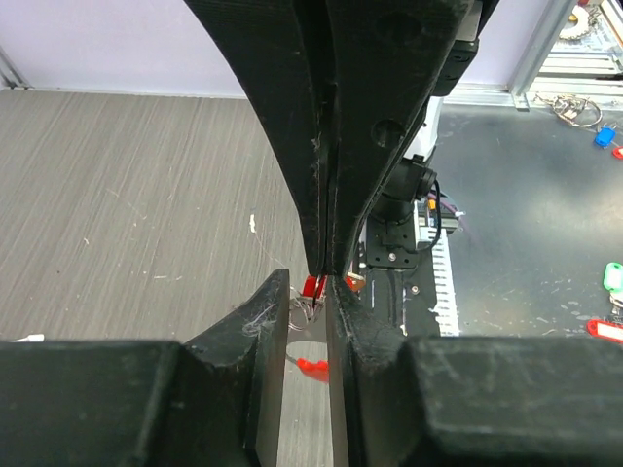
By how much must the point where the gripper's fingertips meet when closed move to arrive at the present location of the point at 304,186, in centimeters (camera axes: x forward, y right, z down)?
(-3.3, 0.0, -3.2)

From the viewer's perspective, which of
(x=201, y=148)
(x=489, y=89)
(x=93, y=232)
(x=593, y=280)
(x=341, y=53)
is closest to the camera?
(x=341, y=53)

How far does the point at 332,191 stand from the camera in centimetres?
11.8

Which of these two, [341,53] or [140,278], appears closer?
[341,53]

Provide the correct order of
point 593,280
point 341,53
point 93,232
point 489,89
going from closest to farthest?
point 341,53, point 593,280, point 93,232, point 489,89

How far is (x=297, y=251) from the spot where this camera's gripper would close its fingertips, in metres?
0.396

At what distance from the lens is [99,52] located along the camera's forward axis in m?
0.714

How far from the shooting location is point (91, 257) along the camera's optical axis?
54.3 centimetres

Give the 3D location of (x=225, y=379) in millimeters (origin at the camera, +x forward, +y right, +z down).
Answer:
(47, -11, 18)

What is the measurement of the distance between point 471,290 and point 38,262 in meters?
0.607

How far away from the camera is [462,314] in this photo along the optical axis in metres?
0.491

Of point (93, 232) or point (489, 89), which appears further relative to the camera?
point (489, 89)

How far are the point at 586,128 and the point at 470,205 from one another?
11.52 inches

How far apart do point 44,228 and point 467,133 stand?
2.312ft

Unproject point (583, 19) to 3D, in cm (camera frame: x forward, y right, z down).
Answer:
(82.9, 59.8, -47.2)

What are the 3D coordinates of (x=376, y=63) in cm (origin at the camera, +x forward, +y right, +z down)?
(7.5, 1.3, -3.4)

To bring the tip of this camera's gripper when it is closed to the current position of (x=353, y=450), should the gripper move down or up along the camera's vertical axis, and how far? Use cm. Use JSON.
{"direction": "down", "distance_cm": 2.4}

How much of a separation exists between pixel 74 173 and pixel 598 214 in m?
0.832

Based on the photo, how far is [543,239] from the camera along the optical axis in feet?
1.799

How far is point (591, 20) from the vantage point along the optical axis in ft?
2.734

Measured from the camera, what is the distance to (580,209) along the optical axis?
1.886ft

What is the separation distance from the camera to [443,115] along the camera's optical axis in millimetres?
688

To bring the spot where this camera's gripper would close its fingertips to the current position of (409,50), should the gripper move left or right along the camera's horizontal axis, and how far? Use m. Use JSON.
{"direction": "right", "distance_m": 0.020}

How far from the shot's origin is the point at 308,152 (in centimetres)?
10.5

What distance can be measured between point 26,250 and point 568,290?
2.501ft

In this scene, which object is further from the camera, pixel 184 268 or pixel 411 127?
pixel 184 268
